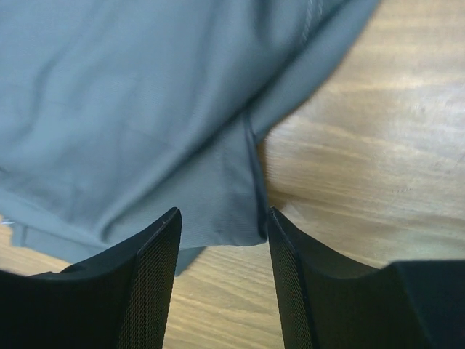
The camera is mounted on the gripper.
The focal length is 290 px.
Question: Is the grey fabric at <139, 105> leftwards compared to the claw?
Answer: yes

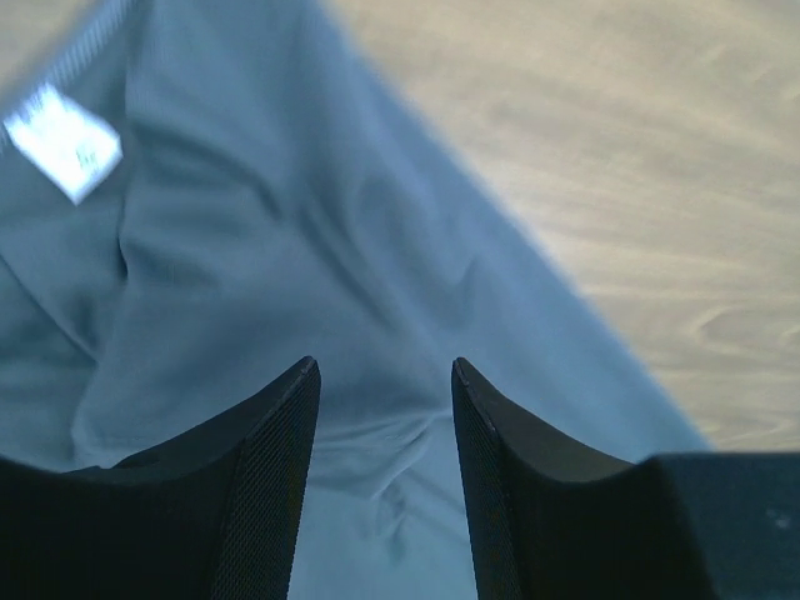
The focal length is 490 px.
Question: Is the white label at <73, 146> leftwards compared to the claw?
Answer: yes

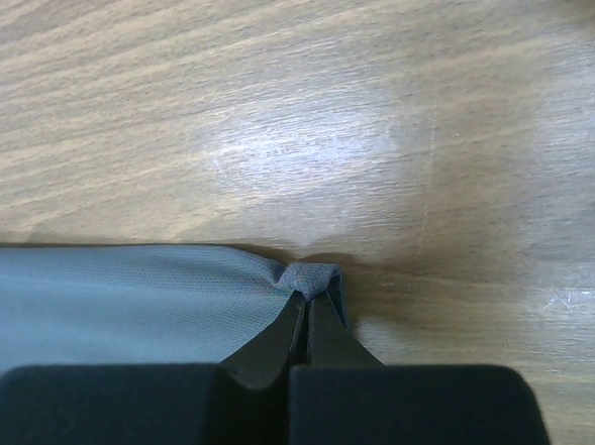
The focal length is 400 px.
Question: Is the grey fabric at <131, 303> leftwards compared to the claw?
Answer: yes

